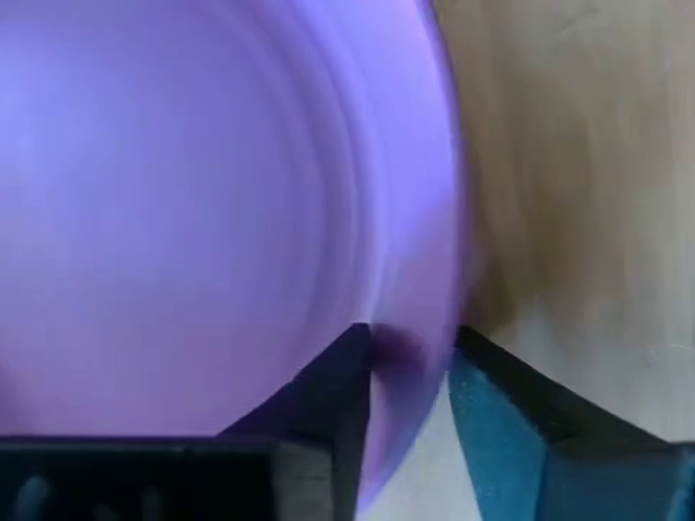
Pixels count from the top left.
Measured from the camera, is pixel (x=41, y=417) farther than pixel (x=345, y=233)? -> Yes.
whats closer to the camera pixel (x=424, y=29) or pixel (x=255, y=342) -> Pixel (x=424, y=29).
What's the depth to pixel (x=86, y=450)? -> 3.6 cm.
Pixel (x=354, y=295): more than 30 cm from the lens or not? -> No.
Is pixel (x=417, y=433) out past 5 cm from the camera? -> Yes.
